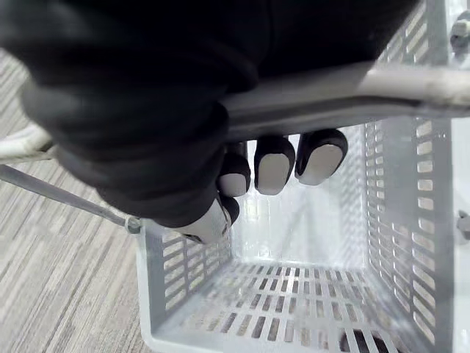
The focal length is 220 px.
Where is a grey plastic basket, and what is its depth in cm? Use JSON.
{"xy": [332, 264], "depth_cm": 34.0}
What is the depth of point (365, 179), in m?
0.325
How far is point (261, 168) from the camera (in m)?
0.091
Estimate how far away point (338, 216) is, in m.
0.340
